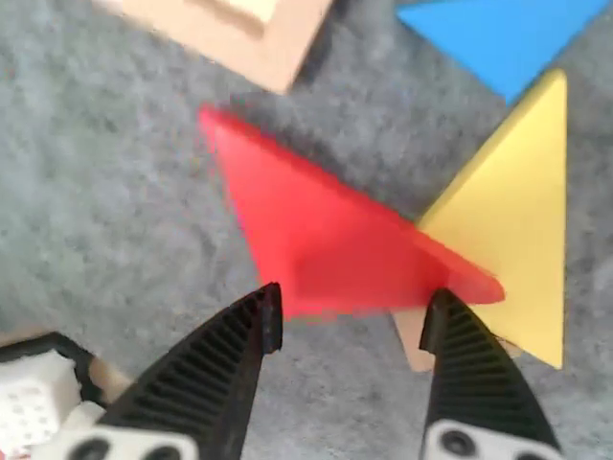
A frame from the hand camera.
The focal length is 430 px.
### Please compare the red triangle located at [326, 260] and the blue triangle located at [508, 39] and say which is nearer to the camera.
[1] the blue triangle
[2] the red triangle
1

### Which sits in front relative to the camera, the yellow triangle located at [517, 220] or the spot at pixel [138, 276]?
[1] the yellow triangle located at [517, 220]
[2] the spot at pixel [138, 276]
1

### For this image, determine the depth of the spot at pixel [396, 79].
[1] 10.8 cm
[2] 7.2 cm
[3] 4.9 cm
1

